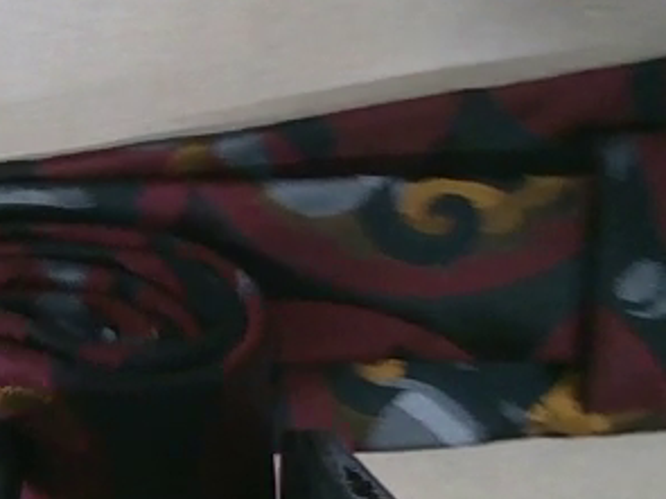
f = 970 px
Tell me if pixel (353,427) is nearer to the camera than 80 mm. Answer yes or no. no
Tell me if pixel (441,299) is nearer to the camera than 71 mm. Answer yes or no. no
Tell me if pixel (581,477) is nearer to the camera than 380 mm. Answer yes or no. yes
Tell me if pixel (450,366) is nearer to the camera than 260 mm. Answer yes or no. yes
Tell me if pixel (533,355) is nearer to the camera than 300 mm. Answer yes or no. yes
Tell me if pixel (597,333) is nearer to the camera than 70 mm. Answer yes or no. no
